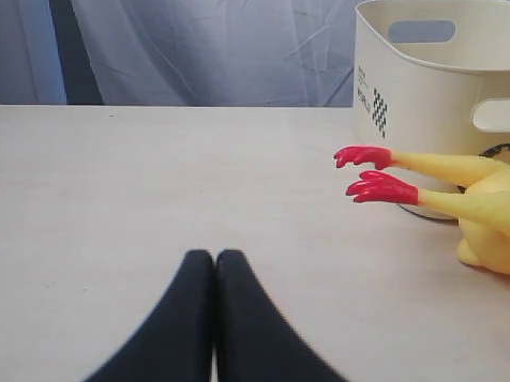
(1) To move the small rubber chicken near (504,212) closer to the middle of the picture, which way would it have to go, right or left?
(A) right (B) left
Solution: B
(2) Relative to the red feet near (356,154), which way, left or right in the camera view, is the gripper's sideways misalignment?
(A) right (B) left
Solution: B
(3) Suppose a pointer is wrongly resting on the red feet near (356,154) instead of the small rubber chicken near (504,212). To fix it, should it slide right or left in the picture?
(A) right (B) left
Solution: A
